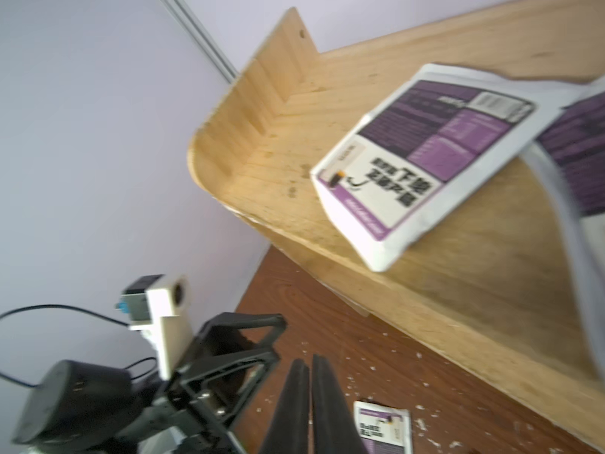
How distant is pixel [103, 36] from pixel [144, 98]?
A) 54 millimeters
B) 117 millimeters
B

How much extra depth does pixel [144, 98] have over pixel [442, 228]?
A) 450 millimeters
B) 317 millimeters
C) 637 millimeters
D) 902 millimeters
A

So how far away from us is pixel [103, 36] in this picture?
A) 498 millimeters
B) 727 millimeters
A

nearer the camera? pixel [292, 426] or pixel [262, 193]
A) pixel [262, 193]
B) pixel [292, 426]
B

